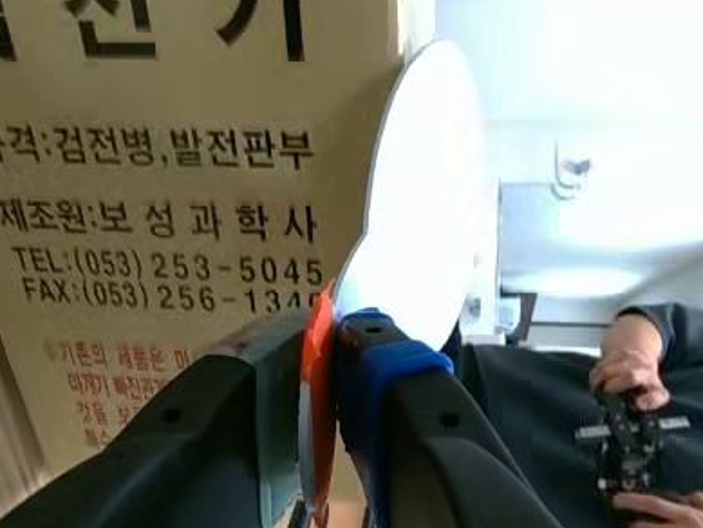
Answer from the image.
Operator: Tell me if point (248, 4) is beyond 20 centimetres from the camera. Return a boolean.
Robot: false
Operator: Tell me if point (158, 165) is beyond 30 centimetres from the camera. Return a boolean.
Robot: false
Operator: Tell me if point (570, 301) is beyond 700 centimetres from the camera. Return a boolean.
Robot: false
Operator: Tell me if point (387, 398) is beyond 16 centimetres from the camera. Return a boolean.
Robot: false
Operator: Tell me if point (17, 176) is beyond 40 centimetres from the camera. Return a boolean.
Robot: false
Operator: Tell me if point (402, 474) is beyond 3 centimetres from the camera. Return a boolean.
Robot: true
